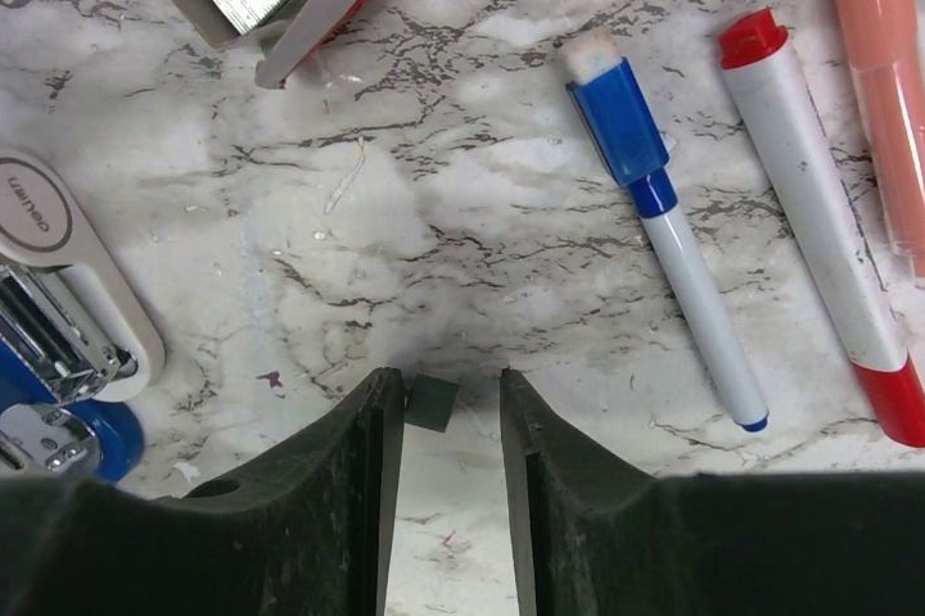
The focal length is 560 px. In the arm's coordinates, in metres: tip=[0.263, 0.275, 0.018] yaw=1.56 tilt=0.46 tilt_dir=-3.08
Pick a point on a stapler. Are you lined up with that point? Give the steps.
Stapler: pixel (40, 339)
Spot straight below the gripper: (450, 375)
Offset right in the image ≈ -0.095 m
Offset up in the image ≈ 0.020 m
Image right, in the arm's axes = (cos(yaw), sin(yaw)) = (cos(1.56), sin(1.56)) = (0.011, 1.000)
Image up, in the arm's axes = (-sin(yaw), cos(yaw)) = (-1.000, 0.011)
Move = offset right · image right + offset up · image up = -0.095 · (0.011, 1.000) + 0.020 · (-1.000, 0.011) = (-0.021, -0.095) m
Goal = tip + move = (0.263, 0.275) + (-0.021, -0.095) = (0.242, 0.180) m
Distance to move = √((-0.021)² + (-0.095)²) = 0.097 m
Lined up (within 0.02 m)? 0.097 ≥ 0.02, so no
